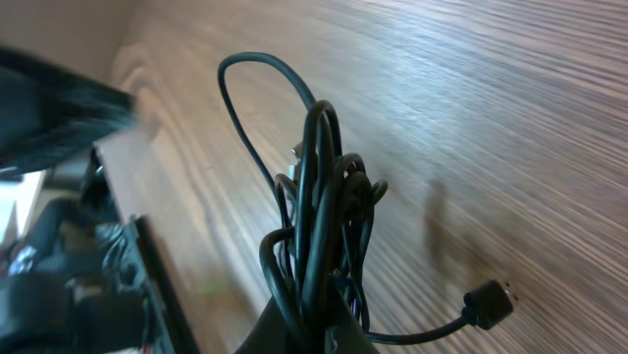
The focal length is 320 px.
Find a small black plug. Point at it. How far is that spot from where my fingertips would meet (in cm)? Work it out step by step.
Where the fingertips would meet: pixel (310, 293), depth ≈ 9.5 cm
Small black plug: pixel (489, 308), depth ≈ 15.2 cm
Forward = object depth - fingertip depth = 15.2 - 9.5 = 5.7 cm
Right of the fingertips ≈ 8.6 cm
Down from the fingertips ≈ 2.9 cm
Total distance = √(forward² + right² + down²) = √(5.7² + 8.6² + 2.9²) = 10.7 cm
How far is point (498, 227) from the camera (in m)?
0.17
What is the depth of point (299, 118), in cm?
27.3
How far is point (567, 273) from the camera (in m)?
0.14
